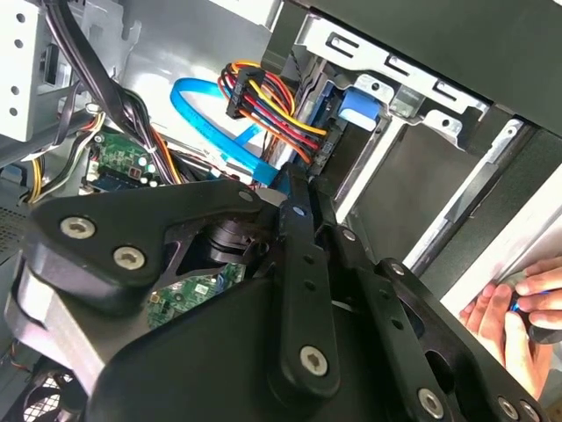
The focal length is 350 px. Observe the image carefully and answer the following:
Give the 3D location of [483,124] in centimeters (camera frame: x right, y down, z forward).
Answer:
(8.4, -3.5, 14.2)

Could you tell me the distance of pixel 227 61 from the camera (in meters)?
0.290

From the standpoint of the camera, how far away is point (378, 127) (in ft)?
0.529

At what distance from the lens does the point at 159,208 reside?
8.6 centimetres

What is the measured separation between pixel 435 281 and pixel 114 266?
155 millimetres

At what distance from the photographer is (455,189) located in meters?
0.178

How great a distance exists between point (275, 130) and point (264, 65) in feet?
0.106

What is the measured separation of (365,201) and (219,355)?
0.276 meters

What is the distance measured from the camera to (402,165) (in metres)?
0.269

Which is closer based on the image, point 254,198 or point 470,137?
point 254,198

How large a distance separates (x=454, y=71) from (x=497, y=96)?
0.020 metres

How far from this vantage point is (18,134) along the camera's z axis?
0.159 metres

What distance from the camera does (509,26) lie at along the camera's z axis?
122mm

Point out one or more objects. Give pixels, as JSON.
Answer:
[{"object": "flat blue data cable", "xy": [203, 128]}]

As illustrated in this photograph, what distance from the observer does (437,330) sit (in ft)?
0.329

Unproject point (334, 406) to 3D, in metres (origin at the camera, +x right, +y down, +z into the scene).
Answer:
(0.010, 0.036, 0.063)

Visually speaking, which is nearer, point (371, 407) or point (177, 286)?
point (371, 407)

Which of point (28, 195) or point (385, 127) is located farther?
point (28, 195)
